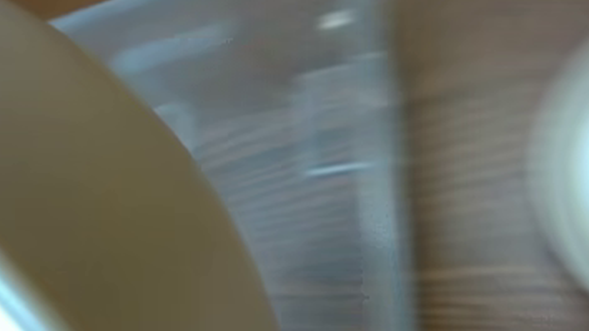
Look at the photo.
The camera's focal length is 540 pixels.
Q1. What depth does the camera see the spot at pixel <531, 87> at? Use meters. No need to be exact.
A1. about 0.34 m

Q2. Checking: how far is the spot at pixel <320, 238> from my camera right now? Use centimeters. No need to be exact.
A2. about 38 cm

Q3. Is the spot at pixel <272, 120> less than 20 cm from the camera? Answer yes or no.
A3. no

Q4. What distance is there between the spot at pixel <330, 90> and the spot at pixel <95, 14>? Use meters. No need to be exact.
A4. about 0.17 m

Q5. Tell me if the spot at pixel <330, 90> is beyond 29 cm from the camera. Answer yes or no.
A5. yes

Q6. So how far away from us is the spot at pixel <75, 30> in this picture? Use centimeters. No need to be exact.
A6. about 33 cm

